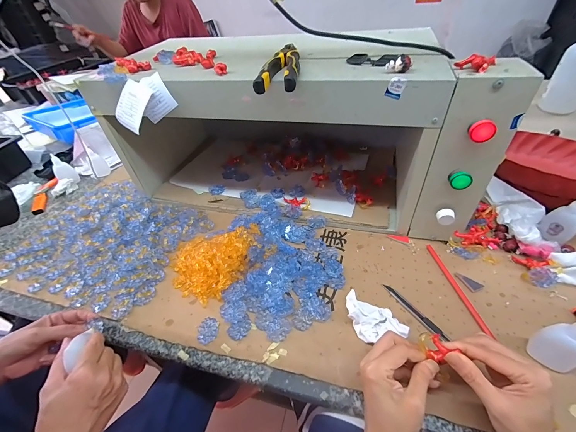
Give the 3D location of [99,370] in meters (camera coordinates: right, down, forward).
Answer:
(-0.205, 0.168, 0.295)

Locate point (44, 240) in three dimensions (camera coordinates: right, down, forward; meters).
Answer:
(-0.512, 0.052, 0.570)

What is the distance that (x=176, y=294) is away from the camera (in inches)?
18.07

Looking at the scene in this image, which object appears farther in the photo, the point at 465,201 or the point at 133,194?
the point at 133,194

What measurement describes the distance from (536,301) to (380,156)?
41.6cm

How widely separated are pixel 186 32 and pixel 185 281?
174.8cm

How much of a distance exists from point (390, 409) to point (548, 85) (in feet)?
3.45

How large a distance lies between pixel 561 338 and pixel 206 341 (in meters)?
0.44

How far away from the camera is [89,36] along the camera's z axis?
1.48 metres

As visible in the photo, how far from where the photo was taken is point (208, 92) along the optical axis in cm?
41.6

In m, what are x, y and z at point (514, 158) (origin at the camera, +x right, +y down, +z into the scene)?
(0.523, -0.133, 0.626)

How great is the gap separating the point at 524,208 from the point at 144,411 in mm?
744

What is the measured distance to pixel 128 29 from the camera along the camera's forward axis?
1.70 m

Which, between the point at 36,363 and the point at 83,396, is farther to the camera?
the point at 36,363

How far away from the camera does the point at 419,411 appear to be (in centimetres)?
27.2

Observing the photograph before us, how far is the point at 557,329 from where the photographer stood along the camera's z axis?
317 mm

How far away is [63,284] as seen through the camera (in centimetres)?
49.4

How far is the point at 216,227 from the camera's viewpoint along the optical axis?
576 millimetres

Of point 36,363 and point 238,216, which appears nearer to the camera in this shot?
point 36,363

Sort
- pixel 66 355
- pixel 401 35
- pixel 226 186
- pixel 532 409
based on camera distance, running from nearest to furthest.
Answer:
1. pixel 532 409
2. pixel 66 355
3. pixel 401 35
4. pixel 226 186

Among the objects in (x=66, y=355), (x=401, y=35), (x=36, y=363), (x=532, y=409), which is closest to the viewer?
(x=532, y=409)

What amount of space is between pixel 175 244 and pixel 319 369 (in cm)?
35.5

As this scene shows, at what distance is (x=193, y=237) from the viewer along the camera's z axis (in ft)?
1.82
